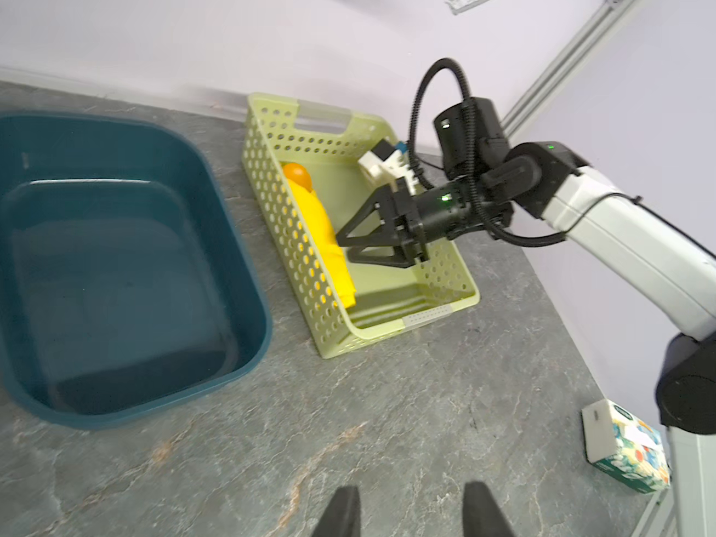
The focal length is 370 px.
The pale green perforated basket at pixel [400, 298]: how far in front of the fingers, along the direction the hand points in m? 0.394 m from the fingertips.
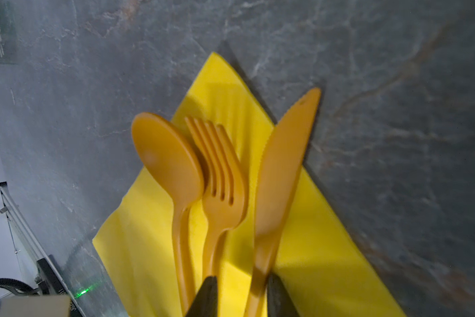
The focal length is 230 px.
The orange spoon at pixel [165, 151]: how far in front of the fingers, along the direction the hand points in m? 0.030 m from the fingertips.
